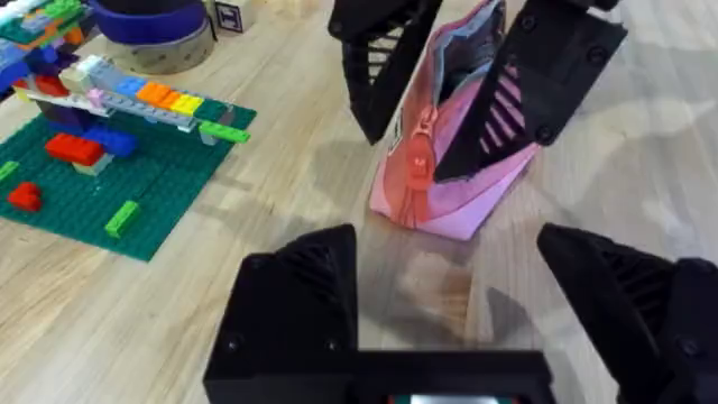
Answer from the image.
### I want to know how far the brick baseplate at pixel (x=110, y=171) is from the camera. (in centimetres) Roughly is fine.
I'd estimate 30 cm.

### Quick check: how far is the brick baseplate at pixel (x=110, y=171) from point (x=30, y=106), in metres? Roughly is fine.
They're about 0.11 m apart.

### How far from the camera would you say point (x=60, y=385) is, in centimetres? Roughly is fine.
Depth: 21 cm.

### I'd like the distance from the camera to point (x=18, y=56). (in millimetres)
Depth: 241 mm.

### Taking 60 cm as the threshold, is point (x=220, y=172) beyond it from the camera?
No

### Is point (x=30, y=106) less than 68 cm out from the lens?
Yes

